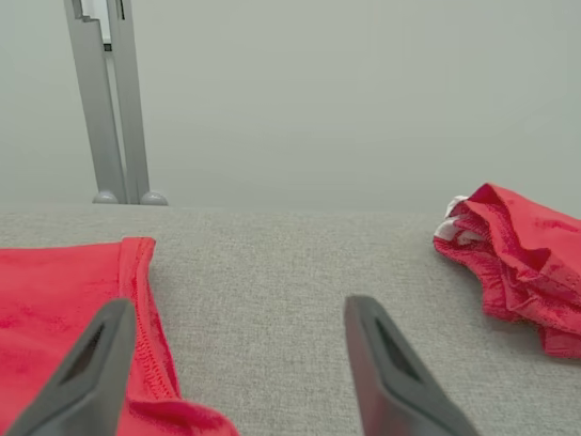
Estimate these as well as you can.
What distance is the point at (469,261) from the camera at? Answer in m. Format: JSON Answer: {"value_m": 0.328}
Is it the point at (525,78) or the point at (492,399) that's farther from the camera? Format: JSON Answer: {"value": "point at (525,78)"}
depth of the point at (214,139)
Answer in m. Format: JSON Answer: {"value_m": 0.709}
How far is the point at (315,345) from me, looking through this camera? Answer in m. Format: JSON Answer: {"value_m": 0.277}
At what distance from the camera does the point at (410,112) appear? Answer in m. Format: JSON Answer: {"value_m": 0.695}
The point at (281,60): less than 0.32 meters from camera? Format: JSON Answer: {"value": false}
